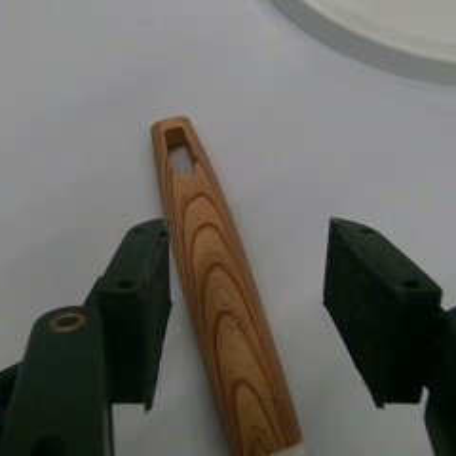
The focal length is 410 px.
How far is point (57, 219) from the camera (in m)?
0.154
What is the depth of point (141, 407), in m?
0.130
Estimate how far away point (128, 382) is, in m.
0.076
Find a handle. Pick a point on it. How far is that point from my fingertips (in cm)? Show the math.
Where the fingertips would meet: at (240, 255), depth ≈ 11.4 cm
Handle: at (221, 285), depth ≈ 12.8 cm
Forward = object depth - fingertip depth = 12.8 - 11.4 = 1.4 cm
Right of the fingertips ≈ -0.5 cm
Down from the fingertips ≈ 1.0 cm
Straight-line distance = sqrt(forward^2 + right^2 + down^2) = sqrt(1.4^2 + (-0.5)^2 + 1.0^2) = 1.8 cm
